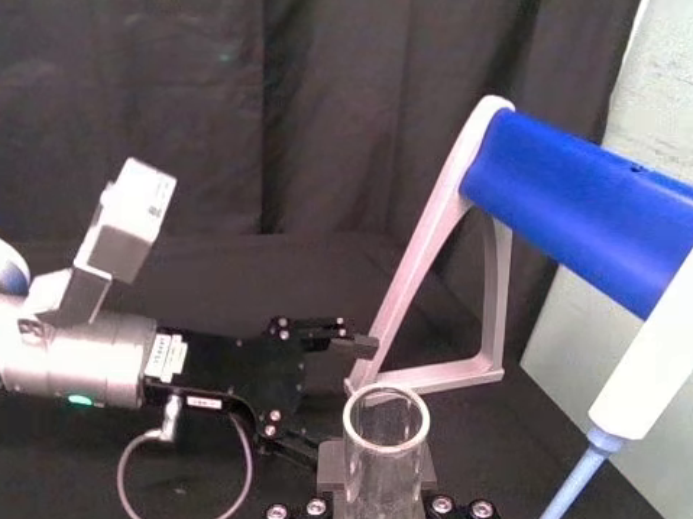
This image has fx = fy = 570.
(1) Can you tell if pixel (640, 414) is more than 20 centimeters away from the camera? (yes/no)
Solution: Yes.
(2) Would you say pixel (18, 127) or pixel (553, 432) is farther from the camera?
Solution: Pixel (18, 127).
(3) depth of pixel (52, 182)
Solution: ~69.6 centimeters.
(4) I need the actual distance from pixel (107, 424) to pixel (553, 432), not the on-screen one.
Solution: ~38.9 centimeters.
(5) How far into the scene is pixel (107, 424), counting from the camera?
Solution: ~45.2 centimeters.
